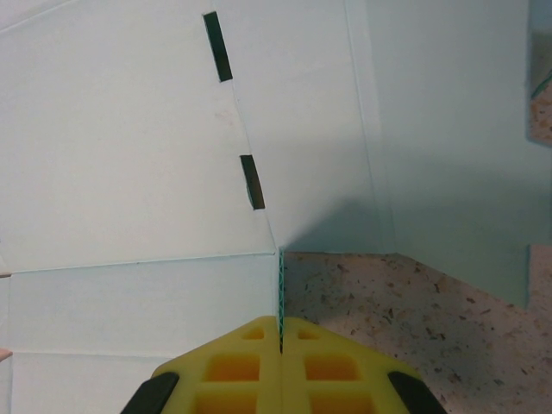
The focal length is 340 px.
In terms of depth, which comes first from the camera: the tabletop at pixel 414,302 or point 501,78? The nearer one is point 501,78.
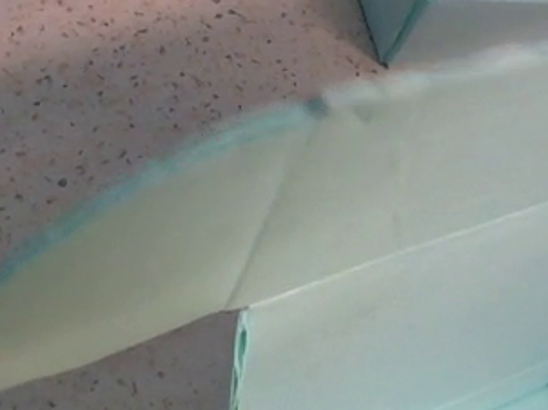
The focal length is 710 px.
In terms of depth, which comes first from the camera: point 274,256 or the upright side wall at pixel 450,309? The nearer one is point 274,256.
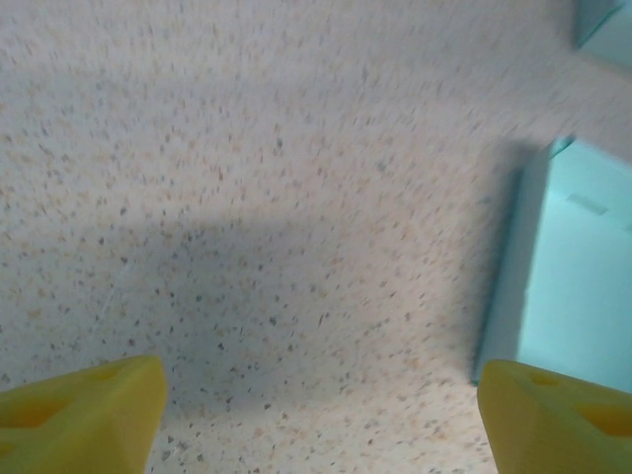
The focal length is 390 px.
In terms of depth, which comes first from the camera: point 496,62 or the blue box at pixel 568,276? The nearer one is the blue box at pixel 568,276.
